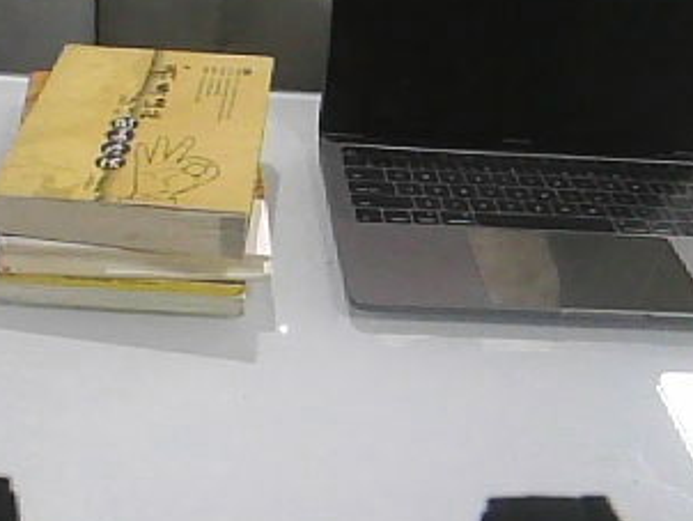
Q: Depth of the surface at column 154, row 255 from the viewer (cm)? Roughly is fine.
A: The surface at column 154, row 255 sits about 62 cm away.
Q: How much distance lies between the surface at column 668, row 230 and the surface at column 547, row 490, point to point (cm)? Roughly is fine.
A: I get 27 cm.
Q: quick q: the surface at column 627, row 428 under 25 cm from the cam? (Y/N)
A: N
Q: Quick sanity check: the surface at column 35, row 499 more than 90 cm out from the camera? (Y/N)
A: N
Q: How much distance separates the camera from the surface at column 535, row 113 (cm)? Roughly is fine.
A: Depth: 83 cm.
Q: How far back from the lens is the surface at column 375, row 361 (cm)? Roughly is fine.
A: Roughly 62 cm.
